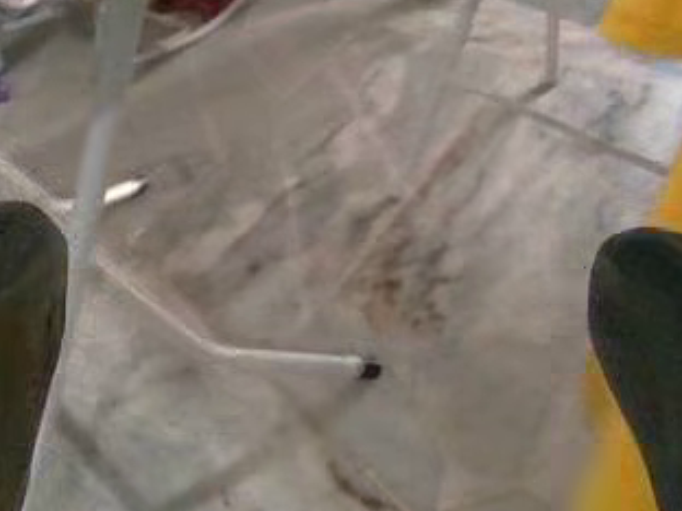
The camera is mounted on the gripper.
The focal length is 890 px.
Find the depth of pixel (x=562, y=372). I'd say 1057 millimeters.
I'm trying to figure out if pixel (x=597, y=204) or pixel (x=394, y=357) is closer to the camera. Which? Pixel (x=394, y=357) is in front.
What's the depth to pixel (x=213, y=276)? 1169 millimeters from the camera.
